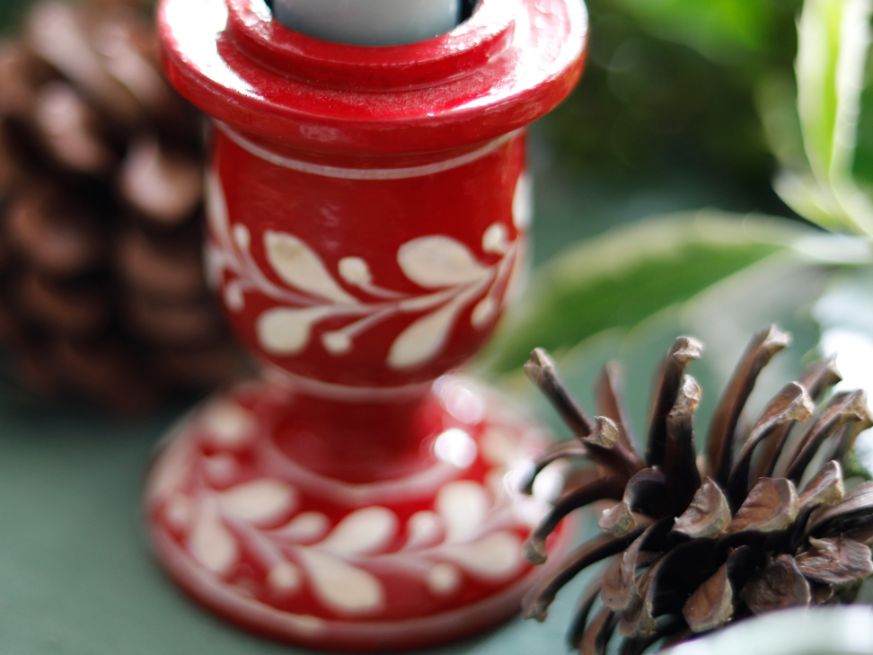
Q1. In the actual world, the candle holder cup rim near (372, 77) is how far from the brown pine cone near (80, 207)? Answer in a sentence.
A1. My estimate is 2.6in.

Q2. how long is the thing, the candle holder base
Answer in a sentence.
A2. It's 2.0in long.

